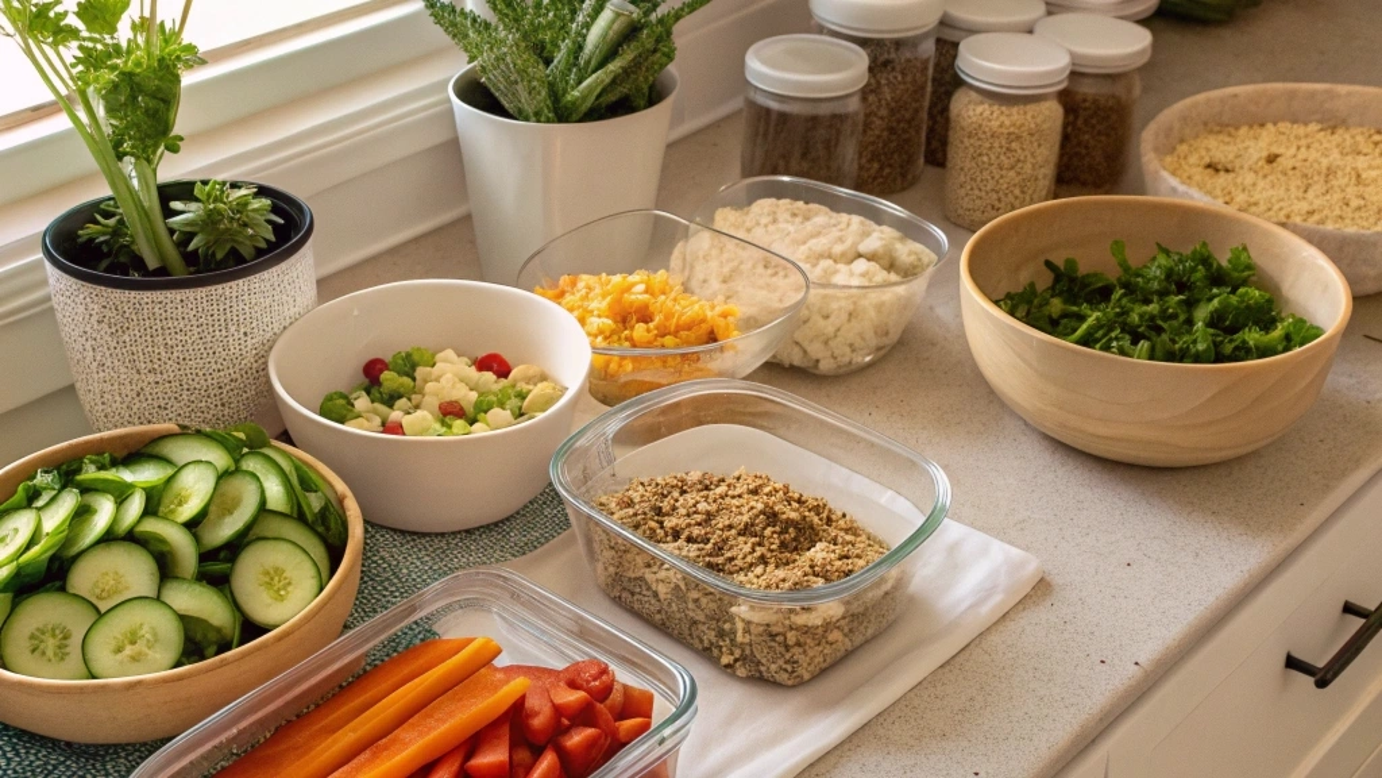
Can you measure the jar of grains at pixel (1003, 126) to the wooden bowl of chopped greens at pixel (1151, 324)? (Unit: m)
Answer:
About 0.23 m apart.
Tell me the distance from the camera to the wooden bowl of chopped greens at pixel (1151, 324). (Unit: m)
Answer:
1.20 m, roughly.
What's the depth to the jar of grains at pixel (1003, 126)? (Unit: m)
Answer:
The camera is 1.37 m from the jar of grains at pixel (1003, 126).
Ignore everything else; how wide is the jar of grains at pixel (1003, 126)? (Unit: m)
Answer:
0.08 m or so.
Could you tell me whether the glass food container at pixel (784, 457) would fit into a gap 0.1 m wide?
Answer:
No
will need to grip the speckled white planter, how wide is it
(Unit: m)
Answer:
0.13 m wide.
